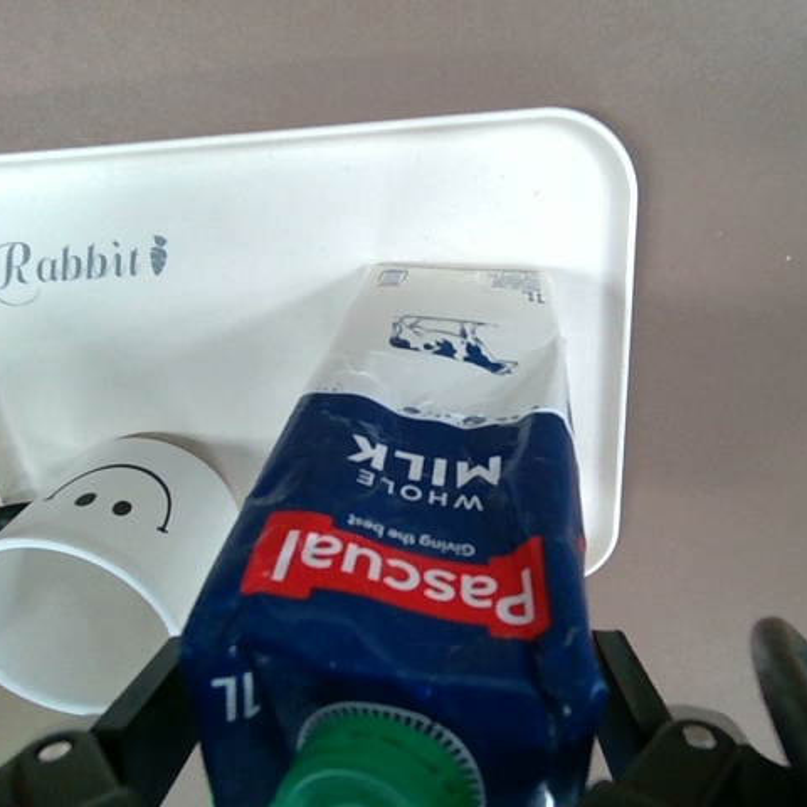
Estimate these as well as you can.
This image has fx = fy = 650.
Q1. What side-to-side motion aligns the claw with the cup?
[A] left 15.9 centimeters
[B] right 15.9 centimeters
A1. A

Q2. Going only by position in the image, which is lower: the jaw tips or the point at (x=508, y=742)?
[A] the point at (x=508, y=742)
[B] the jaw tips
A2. A

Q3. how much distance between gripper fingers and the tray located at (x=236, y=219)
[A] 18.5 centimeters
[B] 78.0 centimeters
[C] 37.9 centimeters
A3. A

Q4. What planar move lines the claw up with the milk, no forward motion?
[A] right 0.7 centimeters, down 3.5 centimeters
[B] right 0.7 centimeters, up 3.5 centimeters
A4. B

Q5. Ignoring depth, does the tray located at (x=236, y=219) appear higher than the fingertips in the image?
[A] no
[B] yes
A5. B

